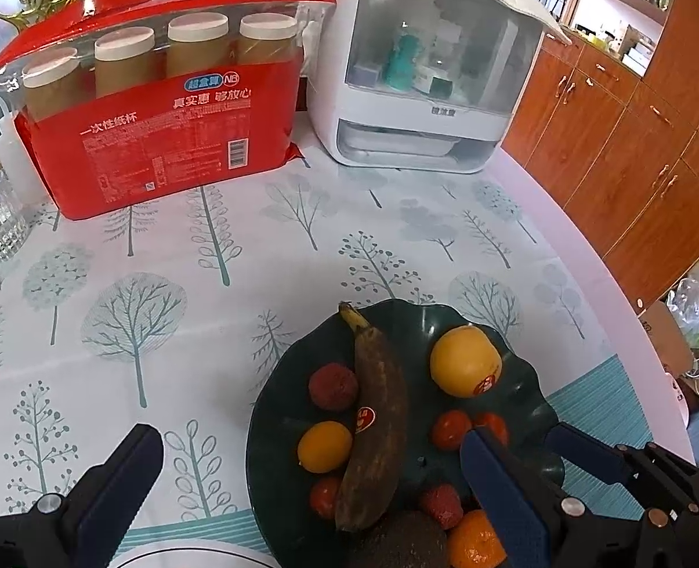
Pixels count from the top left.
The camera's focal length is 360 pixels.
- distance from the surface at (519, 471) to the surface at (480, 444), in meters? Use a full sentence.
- The distance separating the surface at (519, 471) and the surface at (480, 444) is roughly 0.017 meters.
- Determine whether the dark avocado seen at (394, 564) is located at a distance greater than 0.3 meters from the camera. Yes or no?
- no
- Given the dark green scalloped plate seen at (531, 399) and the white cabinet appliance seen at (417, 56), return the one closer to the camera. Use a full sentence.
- In the comparison between the dark green scalloped plate seen at (531, 399) and the white cabinet appliance seen at (417, 56), the closer to the camera is the dark green scalloped plate.
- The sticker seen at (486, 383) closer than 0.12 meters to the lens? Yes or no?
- no
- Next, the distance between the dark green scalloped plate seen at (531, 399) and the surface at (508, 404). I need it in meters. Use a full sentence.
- The distance from the dark green scalloped plate seen at (531, 399) to the surface at (508, 404) is 0.021 meters.
